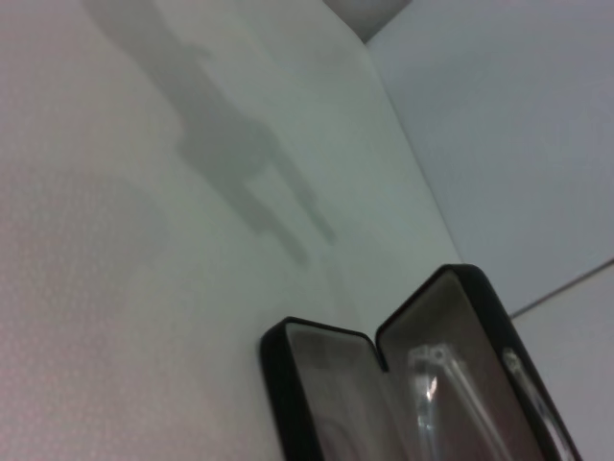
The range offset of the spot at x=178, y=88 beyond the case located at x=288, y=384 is 9.3 cm.
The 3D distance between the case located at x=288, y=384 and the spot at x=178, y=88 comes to 17.5 cm.
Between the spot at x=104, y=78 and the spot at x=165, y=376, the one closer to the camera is the spot at x=165, y=376.
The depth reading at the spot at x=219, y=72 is 35.9 cm.
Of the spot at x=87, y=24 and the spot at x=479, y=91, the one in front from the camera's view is the spot at x=87, y=24.
